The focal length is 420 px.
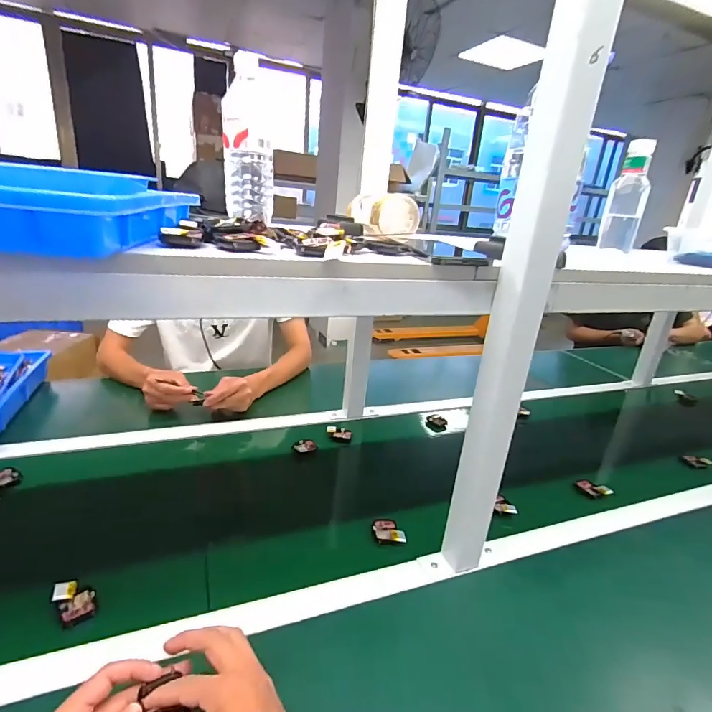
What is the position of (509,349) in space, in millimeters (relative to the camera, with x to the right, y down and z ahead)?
(169, -7, 457)

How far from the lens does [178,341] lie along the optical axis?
3.588 ft

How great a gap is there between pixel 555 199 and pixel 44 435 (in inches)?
38.05

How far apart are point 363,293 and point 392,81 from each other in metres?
0.518

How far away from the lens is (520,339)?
0.456 m

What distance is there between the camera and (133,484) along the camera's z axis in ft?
2.392

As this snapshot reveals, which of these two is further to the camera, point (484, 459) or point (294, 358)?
point (294, 358)

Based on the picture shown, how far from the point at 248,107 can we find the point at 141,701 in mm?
653

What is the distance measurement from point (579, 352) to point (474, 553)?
1.470 meters

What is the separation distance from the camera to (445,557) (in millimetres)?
580

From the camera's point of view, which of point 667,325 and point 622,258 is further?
point 667,325

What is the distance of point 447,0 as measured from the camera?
6.831 ft

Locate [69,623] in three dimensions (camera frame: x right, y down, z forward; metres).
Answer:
(-0.314, 0.293, 0.456)

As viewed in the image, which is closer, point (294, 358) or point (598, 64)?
point (598, 64)

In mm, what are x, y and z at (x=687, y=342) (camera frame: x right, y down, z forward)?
(1264, -53, 1585)

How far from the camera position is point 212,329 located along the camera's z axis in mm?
1087

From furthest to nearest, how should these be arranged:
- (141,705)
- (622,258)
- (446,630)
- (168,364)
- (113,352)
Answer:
(168,364) → (113,352) → (622,258) → (446,630) → (141,705)

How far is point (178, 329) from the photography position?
1.079 m

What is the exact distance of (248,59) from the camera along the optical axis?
22.01 inches

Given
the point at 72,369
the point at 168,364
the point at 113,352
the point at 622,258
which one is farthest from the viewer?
the point at 72,369

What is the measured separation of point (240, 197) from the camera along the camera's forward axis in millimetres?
609

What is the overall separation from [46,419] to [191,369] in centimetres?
34.2

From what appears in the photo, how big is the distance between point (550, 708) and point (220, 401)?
696 millimetres
